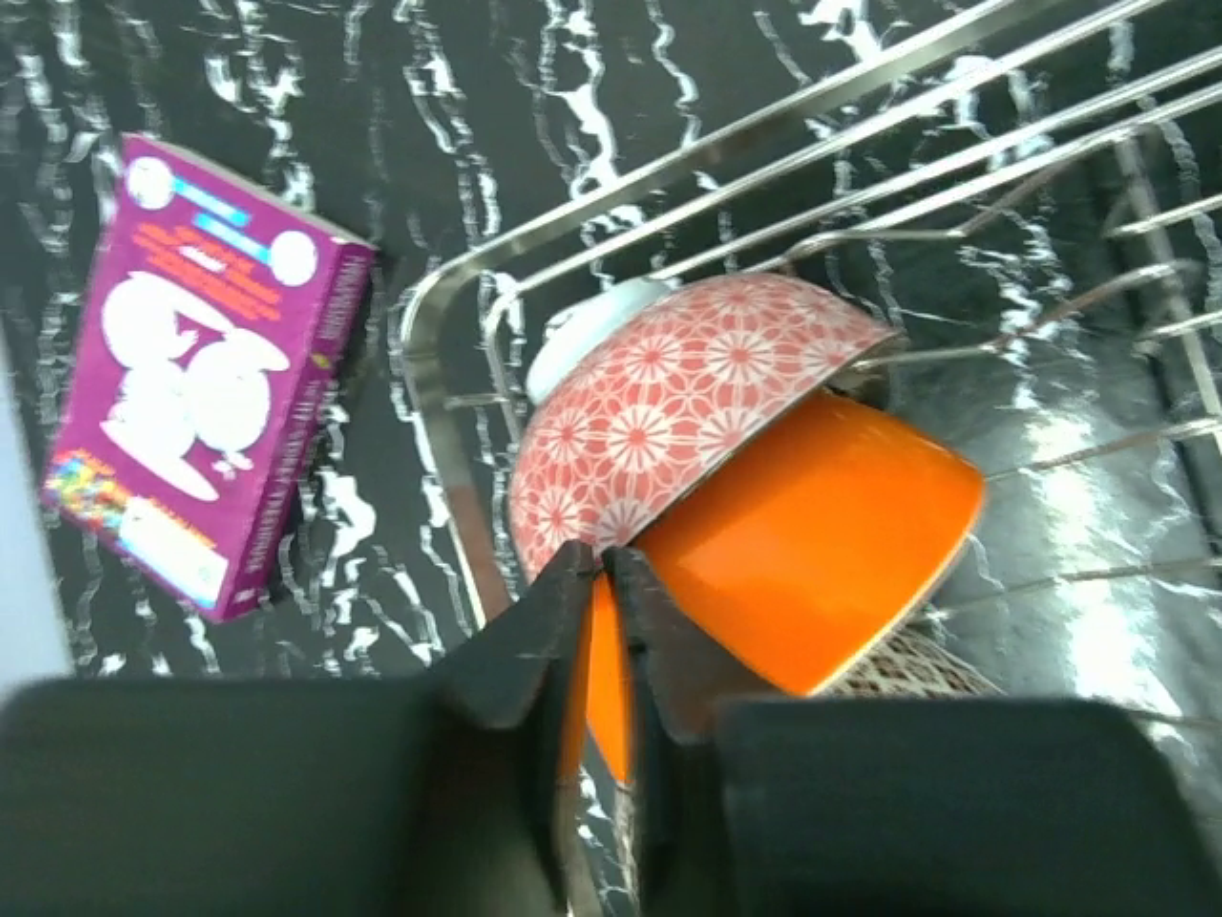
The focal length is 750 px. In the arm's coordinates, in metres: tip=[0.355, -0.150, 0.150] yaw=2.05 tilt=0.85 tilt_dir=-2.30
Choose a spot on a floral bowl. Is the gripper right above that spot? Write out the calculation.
Floral bowl: at (669, 411)
Spot straight below the gripper: (604, 562)
Error right in the picture ≈ 0.009 m
Error up in the picture ≈ 0.030 m
Picture right, in the arm's axes = (cos(yaw), sin(yaw)) = (cos(2.05), sin(2.05)) = (-0.461, 0.887)
Picture up, in the arm's axes = (-sin(yaw), cos(yaw)) = (-0.887, -0.461)
Move = error right * picture right + error up * picture up = 0.009 * (-0.461, 0.887) + 0.030 * (-0.887, -0.461) = (-0.031, -0.006) m
Target = tip + move = (0.355, -0.150) + (-0.031, -0.006) = (0.324, -0.156) m
Length of the move = sqrt((-0.031)^2 + (-0.006)^2) = 0.032 m
Lined up (within 0.02 m)? 0.032 >= 0.02, so no
